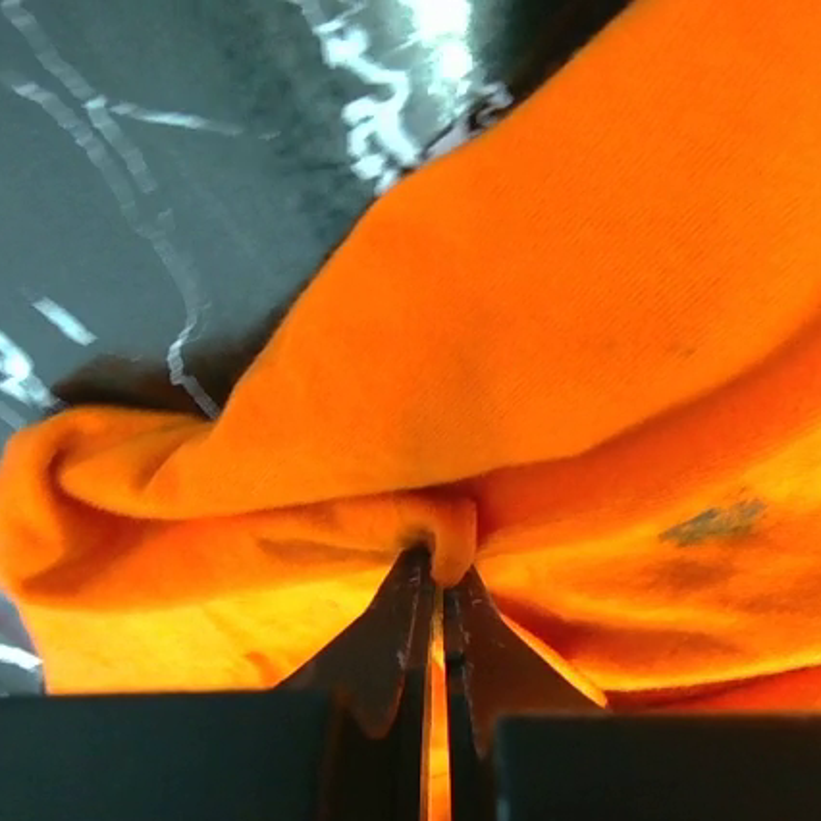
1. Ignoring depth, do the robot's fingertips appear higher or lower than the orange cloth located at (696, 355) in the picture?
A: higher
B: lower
B: lower
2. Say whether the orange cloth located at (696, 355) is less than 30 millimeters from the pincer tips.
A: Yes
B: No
B: No
